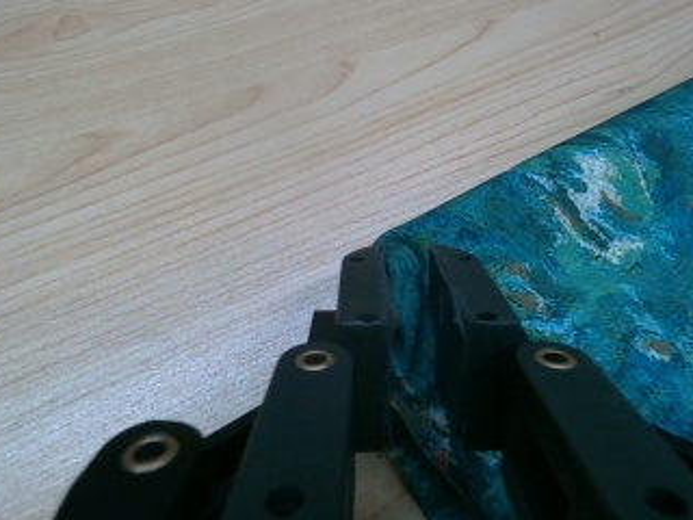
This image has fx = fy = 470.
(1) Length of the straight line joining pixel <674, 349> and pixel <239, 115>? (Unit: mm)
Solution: 130 mm
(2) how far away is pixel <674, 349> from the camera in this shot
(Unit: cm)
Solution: 9.1 cm
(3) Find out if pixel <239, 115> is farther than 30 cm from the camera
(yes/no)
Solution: No
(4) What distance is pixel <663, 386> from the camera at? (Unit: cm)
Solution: 8.6 cm
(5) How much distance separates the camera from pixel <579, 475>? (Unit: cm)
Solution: 4.9 cm
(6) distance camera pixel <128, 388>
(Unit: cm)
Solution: 10.1 cm
